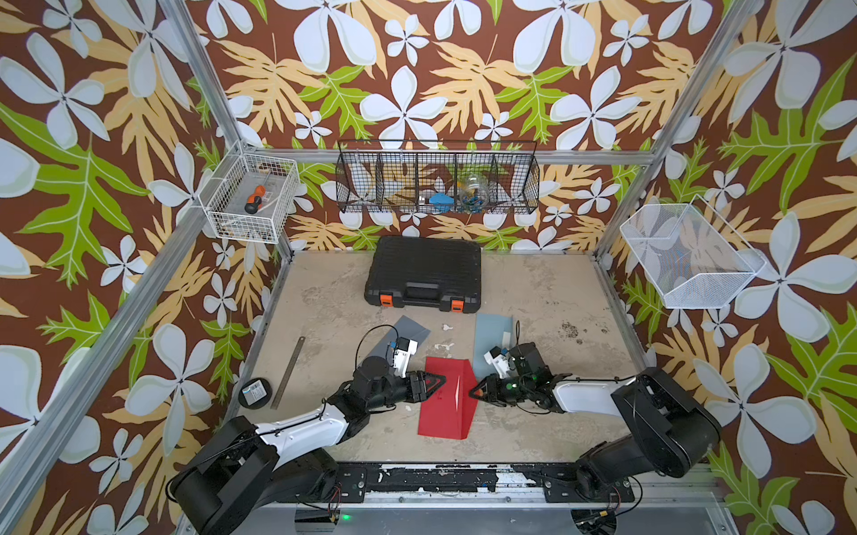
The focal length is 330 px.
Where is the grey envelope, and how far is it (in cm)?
(406, 328), 103.2 cm
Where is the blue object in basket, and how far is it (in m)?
(442, 201), 0.965 m
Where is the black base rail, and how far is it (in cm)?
(399, 483), 76.5 cm
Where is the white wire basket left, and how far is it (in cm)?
(250, 197), 81.9 cm
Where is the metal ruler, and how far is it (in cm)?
(289, 369), 94.1 cm
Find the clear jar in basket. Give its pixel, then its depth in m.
(473, 197), 0.983 m
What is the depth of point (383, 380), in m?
0.65
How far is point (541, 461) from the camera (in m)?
0.80
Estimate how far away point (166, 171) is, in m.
0.69
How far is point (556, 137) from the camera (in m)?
0.93
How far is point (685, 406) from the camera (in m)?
0.47
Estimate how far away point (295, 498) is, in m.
0.71
